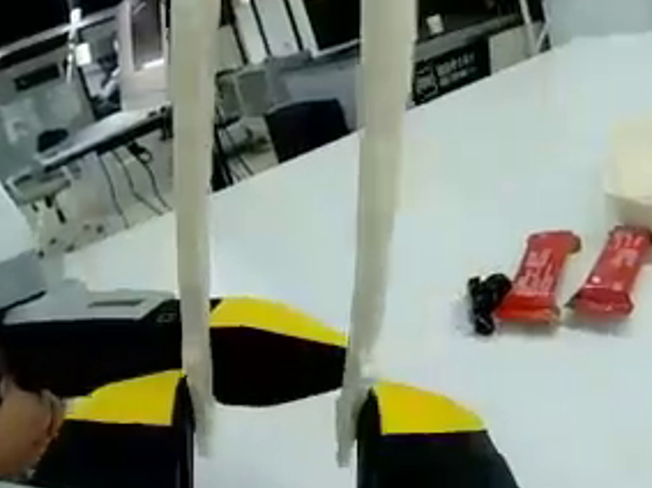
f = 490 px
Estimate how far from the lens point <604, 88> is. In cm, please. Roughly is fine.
59 cm.
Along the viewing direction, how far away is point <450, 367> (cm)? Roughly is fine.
24 cm.
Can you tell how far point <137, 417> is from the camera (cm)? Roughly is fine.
9 cm.
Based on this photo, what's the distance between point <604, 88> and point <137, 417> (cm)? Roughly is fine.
71 cm.
